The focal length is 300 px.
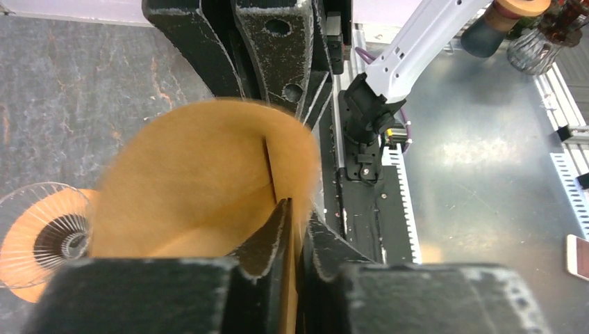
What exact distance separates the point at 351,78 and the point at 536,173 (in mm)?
427

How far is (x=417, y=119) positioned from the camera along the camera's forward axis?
0.63 m

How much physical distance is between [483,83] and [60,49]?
90.9cm

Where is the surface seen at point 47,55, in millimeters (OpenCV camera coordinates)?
(-490, -218, 578)

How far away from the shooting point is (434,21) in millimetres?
356

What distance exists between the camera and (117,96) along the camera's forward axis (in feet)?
1.84

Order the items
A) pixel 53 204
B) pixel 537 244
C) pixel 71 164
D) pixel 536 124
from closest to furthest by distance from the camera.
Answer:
pixel 53 204 → pixel 71 164 → pixel 537 244 → pixel 536 124

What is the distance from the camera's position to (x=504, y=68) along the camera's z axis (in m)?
0.73

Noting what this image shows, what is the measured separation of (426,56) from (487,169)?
33.2 centimetres

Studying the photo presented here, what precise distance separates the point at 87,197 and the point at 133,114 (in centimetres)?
26.0

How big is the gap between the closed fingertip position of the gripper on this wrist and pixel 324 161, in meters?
0.42

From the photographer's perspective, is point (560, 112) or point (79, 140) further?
point (560, 112)

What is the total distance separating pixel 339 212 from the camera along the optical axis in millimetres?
527

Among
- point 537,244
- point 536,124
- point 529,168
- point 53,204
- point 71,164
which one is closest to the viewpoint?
point 53,204

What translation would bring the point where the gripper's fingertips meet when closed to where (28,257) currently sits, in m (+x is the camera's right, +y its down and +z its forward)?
(-0.276, 0.074, 0.155)

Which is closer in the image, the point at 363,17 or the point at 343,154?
the point at 343,154

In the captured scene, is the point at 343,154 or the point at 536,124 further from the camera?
the point at 536,124

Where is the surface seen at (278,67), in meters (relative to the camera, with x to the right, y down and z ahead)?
(-0.007, -0.036, 0.108)

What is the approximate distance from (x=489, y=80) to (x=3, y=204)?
876 mm

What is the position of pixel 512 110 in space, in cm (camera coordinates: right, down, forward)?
(48.2, -13.0, 67.3)

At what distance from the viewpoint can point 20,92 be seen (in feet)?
1.76

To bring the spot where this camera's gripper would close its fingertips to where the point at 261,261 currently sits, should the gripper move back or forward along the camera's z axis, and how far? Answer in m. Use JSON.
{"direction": "back", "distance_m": 0.075}

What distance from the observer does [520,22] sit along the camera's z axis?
0.71m

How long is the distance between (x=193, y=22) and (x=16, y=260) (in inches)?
14.07

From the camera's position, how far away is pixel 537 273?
1.704 ft

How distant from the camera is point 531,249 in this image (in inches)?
21.13

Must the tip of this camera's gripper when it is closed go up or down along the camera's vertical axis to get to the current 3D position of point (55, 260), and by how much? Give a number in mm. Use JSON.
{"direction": "down", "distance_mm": 78}
